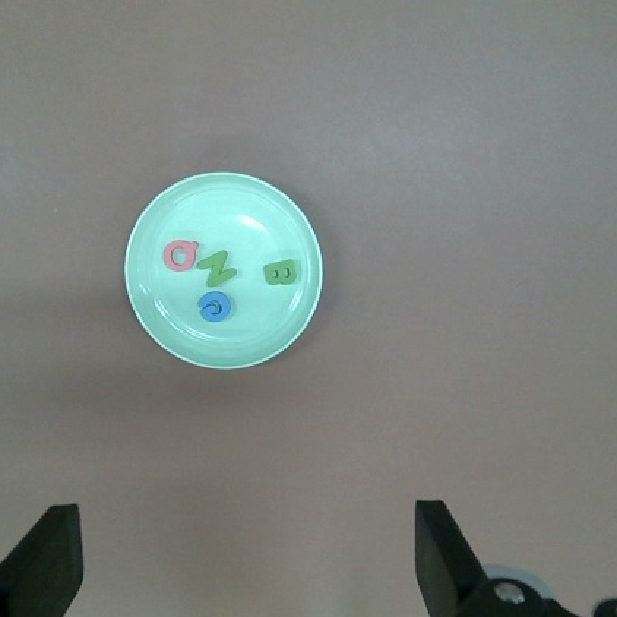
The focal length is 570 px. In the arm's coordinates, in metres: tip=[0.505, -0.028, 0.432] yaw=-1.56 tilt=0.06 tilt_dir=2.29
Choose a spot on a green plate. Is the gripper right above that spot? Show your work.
Green plate: at (253, 337)
Going straight down, the gripper lands at: (291, 298)
Error right in the image ~ -0.039 m
Error up in the image ~ -0.040 m
Image right, in the arm's axes = (cos(yaw), sin(yaw)) = (cos(-1.56), sin(-1.56)) = (0.011, -1.000)
Image up, in the arm's axes = (-sin(yaw), cos(yaw)) = (1.000, 0.011)
Move = error right * image right + error up * image up = -0.039 * (0.011, -1.000) + (-0.040) * (1.000, 0.011) = (-0.040, 0.039) m
New position = tip + move = (0.505, -0.028) + (-0.040, 0.039) = (0.465, 0.011) m
Distance to move = sqrt((-0.040)**2 + 0.039**2) = 0.056 m
Lined up (within 0.02 m)? 0.056 >= 0.02, so no
